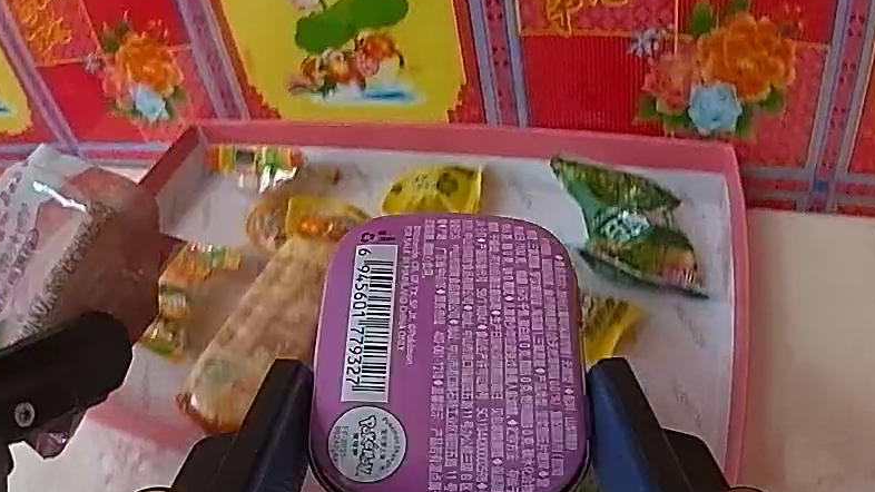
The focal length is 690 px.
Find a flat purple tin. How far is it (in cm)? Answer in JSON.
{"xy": [449, 360], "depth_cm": 11.4}
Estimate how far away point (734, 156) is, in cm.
26.9
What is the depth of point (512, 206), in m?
0.314
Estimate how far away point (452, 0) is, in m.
0.274
